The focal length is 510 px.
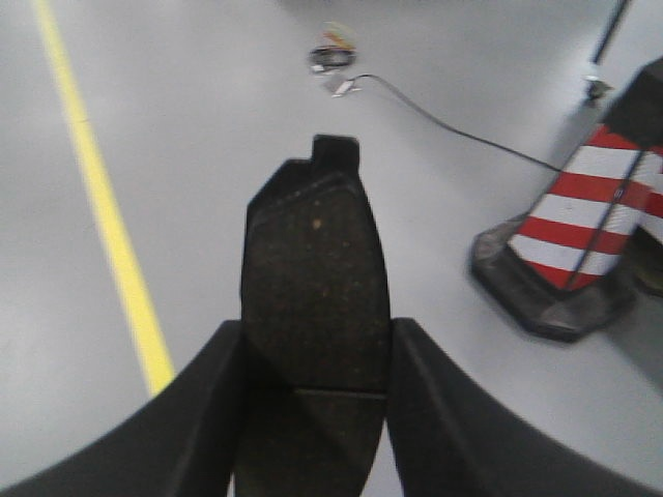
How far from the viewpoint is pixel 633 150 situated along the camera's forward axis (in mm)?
1040

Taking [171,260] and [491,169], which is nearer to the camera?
[171,260]

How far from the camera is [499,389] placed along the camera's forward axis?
3.778 ft

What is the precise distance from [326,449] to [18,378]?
4.027ft

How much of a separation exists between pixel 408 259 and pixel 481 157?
573mm

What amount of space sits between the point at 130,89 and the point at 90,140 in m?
0.326

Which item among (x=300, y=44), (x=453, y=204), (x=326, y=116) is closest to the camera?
(x=453, y=204)

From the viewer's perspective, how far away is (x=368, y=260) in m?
0.122

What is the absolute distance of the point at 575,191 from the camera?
1160mm

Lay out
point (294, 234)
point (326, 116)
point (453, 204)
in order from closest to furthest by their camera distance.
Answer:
1. point (294, 234)
2. point (453, 204)
3. point (326, 116)

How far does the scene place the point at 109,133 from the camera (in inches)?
67.58

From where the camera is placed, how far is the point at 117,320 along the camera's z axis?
1204 millimetres

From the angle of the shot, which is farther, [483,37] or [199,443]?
[483,37]

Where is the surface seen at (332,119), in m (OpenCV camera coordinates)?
(0.049, -0.390, 1.869)

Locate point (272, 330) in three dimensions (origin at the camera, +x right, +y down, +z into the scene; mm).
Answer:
(-11, 26, 124)

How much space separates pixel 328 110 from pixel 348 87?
19.4 cm

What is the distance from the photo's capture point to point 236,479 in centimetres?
20.7

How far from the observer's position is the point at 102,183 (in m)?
1.537

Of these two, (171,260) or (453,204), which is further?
(453,204)

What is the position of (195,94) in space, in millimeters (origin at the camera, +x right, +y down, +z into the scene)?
(-463, -492, 1919)

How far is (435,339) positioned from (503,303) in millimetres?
211

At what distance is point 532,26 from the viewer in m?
2.573

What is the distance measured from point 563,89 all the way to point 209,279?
66.63 inches
